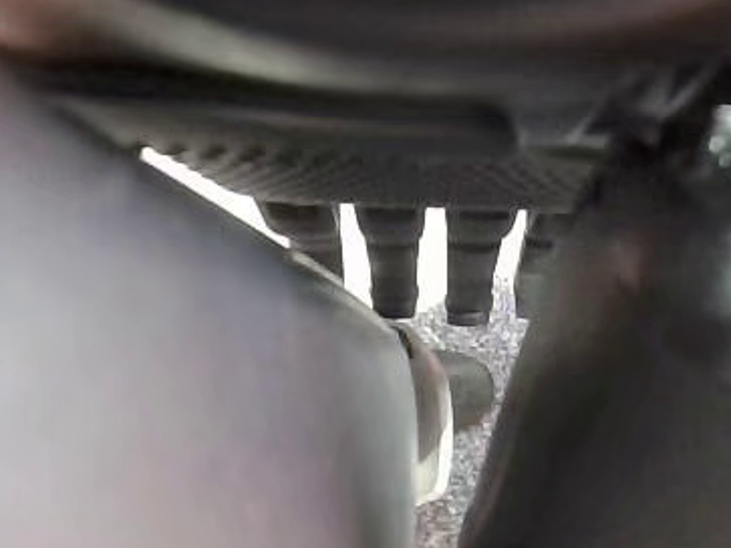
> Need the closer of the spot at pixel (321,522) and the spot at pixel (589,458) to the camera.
the spot at pixel (589,458)
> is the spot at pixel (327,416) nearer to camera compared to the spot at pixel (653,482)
no
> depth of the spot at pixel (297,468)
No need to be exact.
8 cm
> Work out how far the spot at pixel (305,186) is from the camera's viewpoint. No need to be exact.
8 cm
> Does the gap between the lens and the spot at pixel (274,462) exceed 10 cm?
no
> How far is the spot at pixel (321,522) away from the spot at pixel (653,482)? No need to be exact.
5 cm
